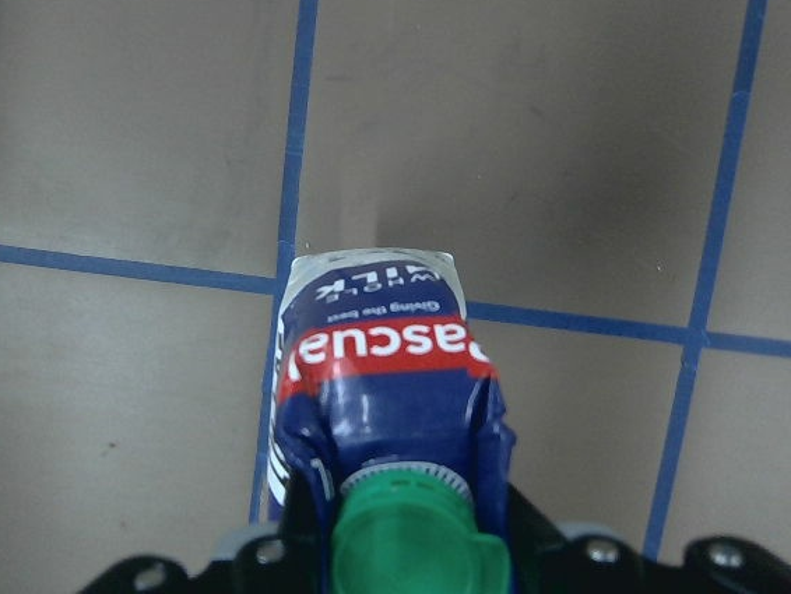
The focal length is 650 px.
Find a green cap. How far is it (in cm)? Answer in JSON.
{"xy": [404, 538], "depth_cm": 12.0}
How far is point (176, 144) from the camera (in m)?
0.367
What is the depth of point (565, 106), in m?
0.355
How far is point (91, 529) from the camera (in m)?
0.404
